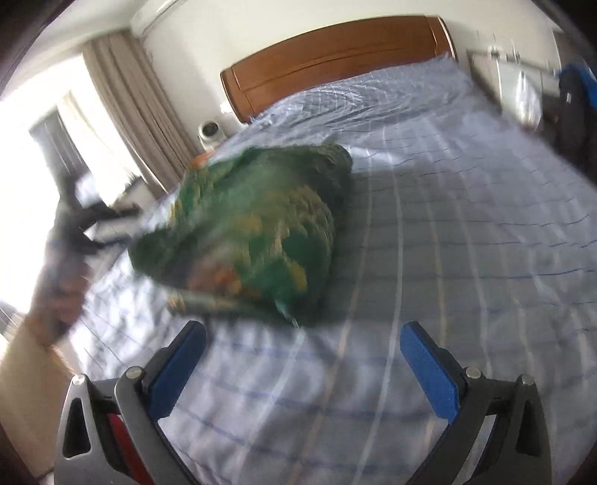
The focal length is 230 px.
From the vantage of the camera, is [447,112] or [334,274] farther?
[447,112]

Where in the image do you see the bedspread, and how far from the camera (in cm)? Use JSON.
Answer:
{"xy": [466, 231], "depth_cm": 24.0}

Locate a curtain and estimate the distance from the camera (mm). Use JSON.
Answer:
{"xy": [138, 112], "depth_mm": 1572}

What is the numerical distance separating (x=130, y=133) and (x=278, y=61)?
61.81 inches

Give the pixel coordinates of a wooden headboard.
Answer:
(336, 56)

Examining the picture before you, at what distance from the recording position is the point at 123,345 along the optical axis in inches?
13.03

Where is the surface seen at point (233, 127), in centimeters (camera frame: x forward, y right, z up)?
(206.7, -72.8, 135.2)

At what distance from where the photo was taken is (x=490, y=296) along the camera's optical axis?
0.17 meters

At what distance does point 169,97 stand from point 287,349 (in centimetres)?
292.8

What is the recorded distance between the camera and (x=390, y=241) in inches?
10.91

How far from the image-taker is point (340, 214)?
33.2 cm

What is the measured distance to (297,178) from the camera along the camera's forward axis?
287mm

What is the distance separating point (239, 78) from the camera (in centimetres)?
150.7

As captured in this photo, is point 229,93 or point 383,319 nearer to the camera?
point 383,319

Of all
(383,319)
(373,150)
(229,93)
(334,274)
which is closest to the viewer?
(383,319)

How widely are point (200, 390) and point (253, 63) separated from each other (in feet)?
7.04

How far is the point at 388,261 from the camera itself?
0.26 meters

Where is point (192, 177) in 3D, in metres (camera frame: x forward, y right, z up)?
(0.315, -0.172, 0.123)

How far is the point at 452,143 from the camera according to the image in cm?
42.7

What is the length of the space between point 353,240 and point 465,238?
0.500ft
